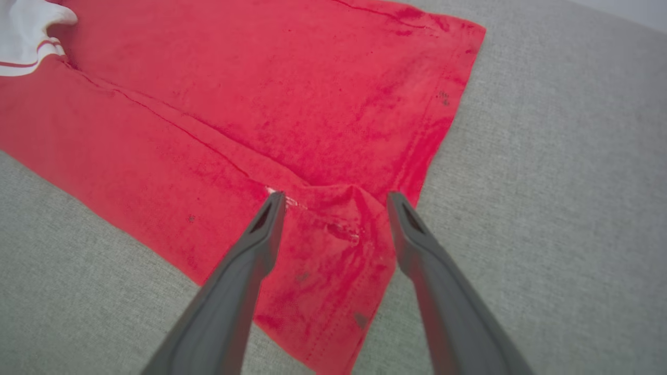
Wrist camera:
Input: Which is the more distant of the spot at <209, 212> and the spot at <393, 55>? Answer in JSON.
Output: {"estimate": "spot at <393, 55>"}
Input: How far away does the spot at <98, 349> sit from the point where this was shot in centimetres? Answer in JSON.
Output: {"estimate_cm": 13.8}
Input: distance from camera to the spot at <538, 32> in centimetres? Answer in JSON.
Output: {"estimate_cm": 20.4}
Input: the depth at the spot at <95, 344> in centimetres? Answer in JSON.
Output: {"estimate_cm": 13.9}
Input: how far is the spot at <478, 27> from the spot at <209, 212> in real life
Answer in centimetres. Answer in JSON.
Output: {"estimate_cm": 23.7}
Input: Identify the one closer to the camera: the spot at <478, 27> or the spot at <211, 252>. Answer in JSON.
Output: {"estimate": "spot at <211, 252>"}
Input: Can you estimate how far the spot at <95, 344> is from the spot at <211, 252> in centimetres? Answer in JSON.
Output: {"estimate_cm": 8.7}
